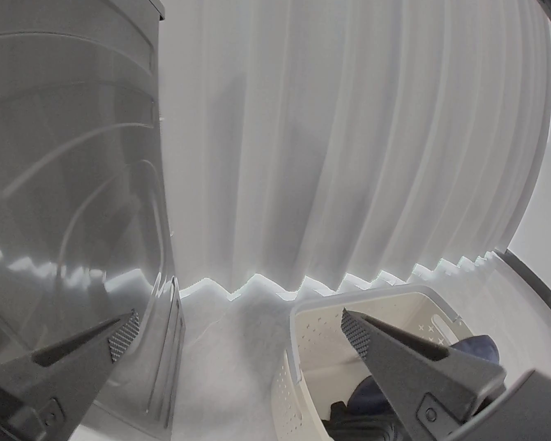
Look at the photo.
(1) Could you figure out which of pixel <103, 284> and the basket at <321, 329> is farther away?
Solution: The basket at <321, 329>.
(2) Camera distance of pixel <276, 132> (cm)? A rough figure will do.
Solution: 60 cm.
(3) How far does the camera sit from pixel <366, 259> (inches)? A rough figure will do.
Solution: 36 in.
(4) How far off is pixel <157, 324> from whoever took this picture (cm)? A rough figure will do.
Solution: 33 cm.
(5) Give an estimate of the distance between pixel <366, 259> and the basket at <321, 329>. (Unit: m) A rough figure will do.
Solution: 0.54 m.
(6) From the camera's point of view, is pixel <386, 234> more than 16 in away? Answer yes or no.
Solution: Yes.
